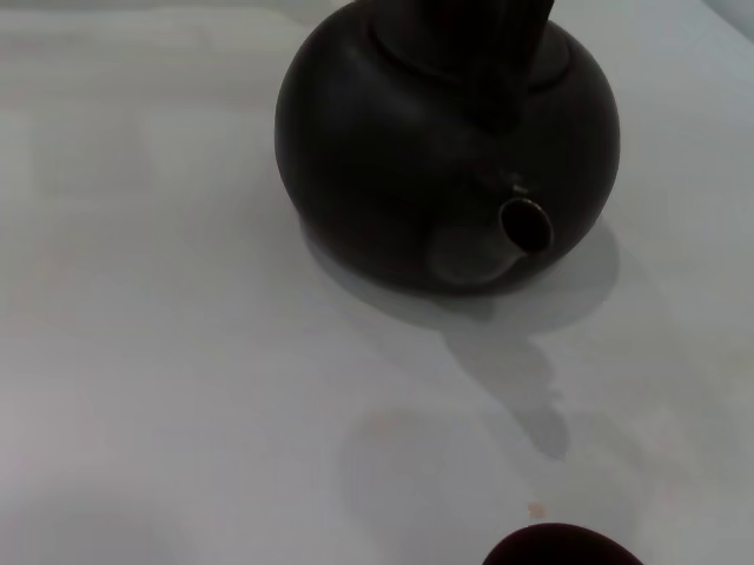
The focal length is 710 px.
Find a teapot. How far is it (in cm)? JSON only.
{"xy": [401, 141], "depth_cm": 21.6}
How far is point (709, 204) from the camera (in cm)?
33.6
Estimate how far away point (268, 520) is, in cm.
20.1
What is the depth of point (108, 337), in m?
0.24
